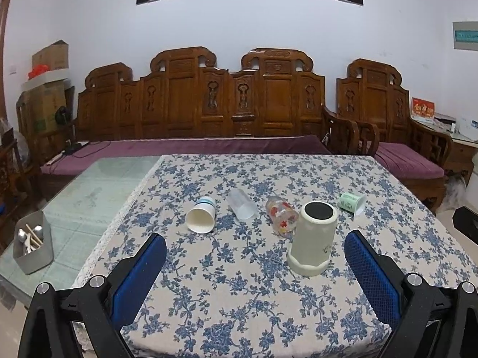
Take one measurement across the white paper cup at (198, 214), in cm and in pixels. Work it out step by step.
True size ~ 7.0 cm
Edge pixels: (186, 213), (216, 216)
Size in pixels = sqrt((216 - 186)**2 + (216 - 213)**2) = 30 px
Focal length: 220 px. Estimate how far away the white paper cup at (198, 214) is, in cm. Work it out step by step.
Distance from the camera = focal length * true size / size in pixels = 220 * 7.0 / 30 = 51.3 cm
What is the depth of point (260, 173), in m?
0.81
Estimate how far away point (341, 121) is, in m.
1.19
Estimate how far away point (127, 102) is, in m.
1.51
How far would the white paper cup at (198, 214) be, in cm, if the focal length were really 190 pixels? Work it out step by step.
Distance from the camera = focal length * true size / size in pixels = 190 * 7.0 / 30 = 44.3 cm
